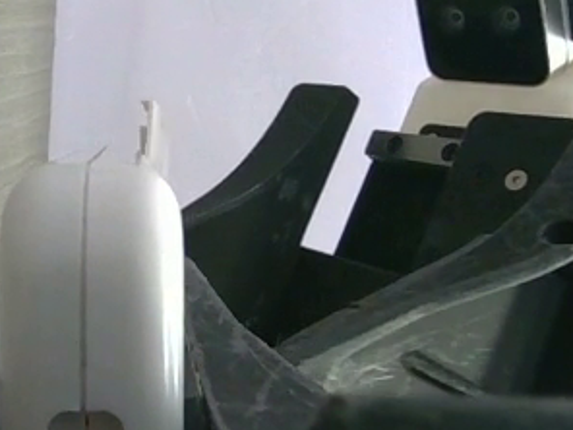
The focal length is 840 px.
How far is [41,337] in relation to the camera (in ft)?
0.24

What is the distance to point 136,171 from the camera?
0.268ft

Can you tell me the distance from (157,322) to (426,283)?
109 mm

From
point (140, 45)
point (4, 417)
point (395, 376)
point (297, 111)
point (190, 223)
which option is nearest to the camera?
point (4, 417)

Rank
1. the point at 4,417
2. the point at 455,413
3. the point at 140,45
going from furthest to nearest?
the point at 140,45 → the point at 4,417 → the point at 455,413

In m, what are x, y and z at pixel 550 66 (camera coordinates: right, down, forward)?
(0.072, -0.042, 0.251)

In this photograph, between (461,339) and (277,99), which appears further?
(277,99)

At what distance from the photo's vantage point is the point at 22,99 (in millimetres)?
634

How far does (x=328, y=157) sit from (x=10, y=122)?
416 millimetres

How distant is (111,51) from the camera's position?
2.441 feet

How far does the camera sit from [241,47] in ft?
2.47

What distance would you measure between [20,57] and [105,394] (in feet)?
1.96

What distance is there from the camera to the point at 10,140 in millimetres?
619

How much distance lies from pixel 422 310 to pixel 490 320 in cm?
2.3

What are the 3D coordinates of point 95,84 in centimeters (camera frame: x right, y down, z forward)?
(-17.5, -12.0, 75.0)

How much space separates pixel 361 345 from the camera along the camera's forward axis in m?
0.16

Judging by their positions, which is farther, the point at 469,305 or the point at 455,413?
the point at 469,305

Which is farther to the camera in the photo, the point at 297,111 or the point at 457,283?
the point at 297,111

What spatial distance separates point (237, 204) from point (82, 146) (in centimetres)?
55.5

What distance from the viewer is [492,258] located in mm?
186

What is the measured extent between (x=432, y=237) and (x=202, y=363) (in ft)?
0.50

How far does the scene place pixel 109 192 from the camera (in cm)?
7.8

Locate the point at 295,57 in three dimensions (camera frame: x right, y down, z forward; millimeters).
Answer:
(5, -142, 760)
